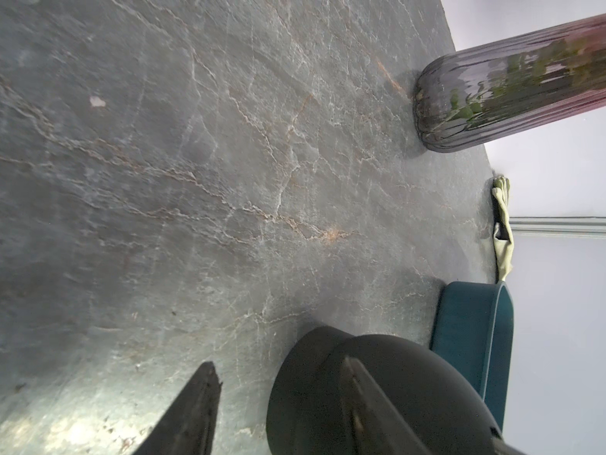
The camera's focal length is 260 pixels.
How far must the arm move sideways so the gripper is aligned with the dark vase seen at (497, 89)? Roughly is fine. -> 9 in right
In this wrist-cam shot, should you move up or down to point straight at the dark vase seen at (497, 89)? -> up
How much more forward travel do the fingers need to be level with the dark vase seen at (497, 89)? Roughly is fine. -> 9 in
